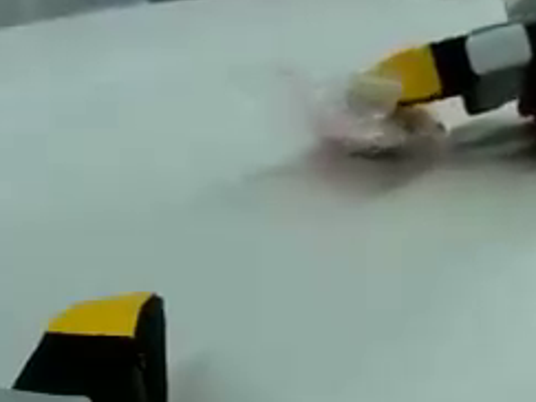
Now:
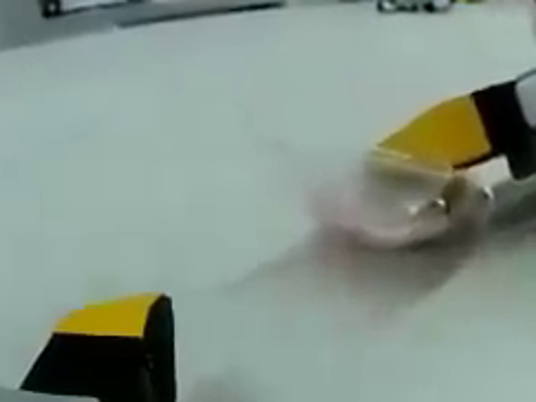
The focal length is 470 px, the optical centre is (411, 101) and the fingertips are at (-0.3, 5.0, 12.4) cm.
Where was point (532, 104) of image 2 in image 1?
[478, 56]
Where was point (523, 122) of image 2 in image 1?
[470, 70]
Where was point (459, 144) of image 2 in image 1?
[417, 84]
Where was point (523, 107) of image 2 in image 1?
[470, 57]
